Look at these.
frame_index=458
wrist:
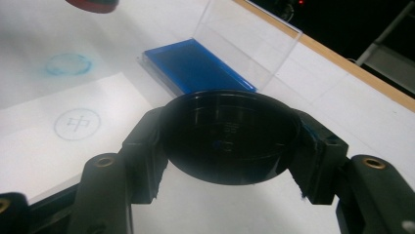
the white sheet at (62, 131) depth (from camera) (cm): 19.8
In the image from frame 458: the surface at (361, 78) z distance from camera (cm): 41.3
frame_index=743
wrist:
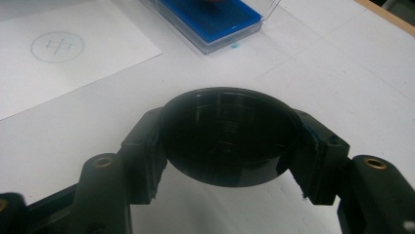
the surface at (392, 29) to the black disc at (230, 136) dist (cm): 37.4
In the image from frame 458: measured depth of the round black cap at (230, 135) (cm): 9.2
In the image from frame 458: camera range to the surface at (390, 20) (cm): 124.3
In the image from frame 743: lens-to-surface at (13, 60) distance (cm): 16.7
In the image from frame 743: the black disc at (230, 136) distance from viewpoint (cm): 8.7
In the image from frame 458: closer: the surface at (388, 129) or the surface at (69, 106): surface at (69, 106)
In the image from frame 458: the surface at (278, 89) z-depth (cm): 30.8
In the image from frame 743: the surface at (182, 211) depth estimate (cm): 13.0
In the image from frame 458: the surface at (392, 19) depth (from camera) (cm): 123.6
